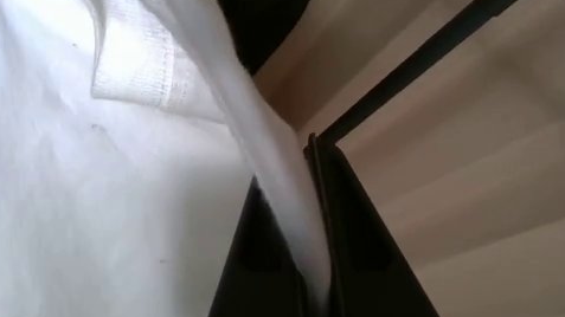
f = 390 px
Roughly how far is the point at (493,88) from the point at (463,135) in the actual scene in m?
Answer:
Approximately 0.088 meters.
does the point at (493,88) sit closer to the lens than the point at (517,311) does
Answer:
Yes.
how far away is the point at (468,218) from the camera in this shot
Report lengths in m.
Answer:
Approximately 0.685 meters.
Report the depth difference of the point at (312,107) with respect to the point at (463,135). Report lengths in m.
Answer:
Approximately 0.142 meters.
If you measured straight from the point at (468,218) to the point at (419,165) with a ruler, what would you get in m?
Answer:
Approximately 0.128 meters.
